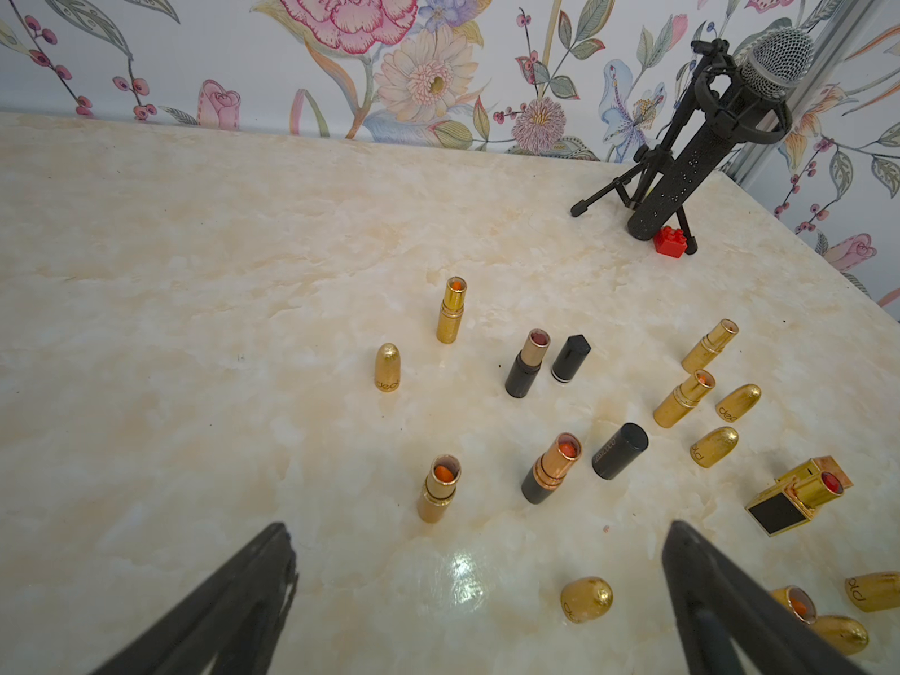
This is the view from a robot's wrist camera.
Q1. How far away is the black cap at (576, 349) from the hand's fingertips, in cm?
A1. 22.9 centimeters

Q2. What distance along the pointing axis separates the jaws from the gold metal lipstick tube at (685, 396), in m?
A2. 0.184 meters

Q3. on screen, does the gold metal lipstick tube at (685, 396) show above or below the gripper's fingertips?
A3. above

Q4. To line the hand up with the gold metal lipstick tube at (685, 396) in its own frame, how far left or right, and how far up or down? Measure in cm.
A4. 16.3 centimeters right and 9.2 centimeters down

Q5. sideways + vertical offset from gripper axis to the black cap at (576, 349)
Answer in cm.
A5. 7.9 centimeters right and 6.4 centimeters down

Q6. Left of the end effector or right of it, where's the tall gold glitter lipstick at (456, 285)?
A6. left

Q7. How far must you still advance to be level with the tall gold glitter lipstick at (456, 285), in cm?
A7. 21.9 centimeters

